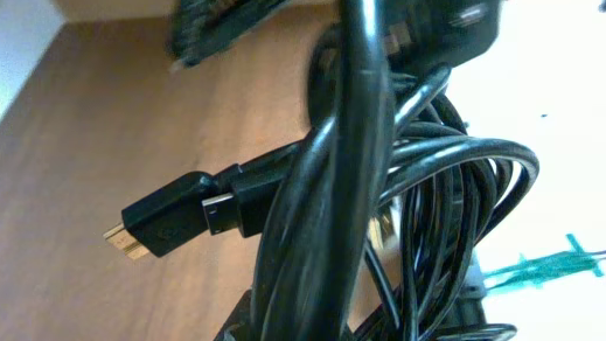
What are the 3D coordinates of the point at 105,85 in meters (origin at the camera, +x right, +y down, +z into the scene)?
(-0.394, -0.169, 0.746)

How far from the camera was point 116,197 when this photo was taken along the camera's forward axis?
583 millimetres

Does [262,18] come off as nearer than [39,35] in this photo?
Yes

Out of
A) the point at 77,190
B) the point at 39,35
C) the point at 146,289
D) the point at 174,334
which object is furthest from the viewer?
the point at 39,35

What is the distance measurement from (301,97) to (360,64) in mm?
625

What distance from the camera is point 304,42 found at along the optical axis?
772 mm

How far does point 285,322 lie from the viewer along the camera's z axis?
70 millimetres

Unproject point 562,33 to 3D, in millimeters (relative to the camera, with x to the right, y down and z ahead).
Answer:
(1311, -694, 1945)

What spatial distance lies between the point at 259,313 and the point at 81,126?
735 millimetres

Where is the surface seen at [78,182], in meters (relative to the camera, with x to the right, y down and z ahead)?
(-0.366, 0.020, 0.607)

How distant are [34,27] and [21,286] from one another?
0.598 m

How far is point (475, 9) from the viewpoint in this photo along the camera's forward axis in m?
0.127

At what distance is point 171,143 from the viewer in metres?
0.641

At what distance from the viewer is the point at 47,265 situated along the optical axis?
52.3 cm

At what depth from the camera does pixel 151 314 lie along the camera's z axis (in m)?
0.471

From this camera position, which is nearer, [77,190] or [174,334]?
[174,334]

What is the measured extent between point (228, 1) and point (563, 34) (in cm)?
230.4

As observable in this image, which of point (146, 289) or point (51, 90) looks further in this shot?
point (51, 90)

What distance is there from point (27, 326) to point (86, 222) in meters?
0.154

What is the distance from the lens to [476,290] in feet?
1.424

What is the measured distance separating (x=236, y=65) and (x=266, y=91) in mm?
104

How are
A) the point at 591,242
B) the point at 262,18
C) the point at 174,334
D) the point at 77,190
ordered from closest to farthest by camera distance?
the point at 262,18 < the point at 174,334 < the point at 77,190 < the point at 591,242

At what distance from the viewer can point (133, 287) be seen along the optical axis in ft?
1.620
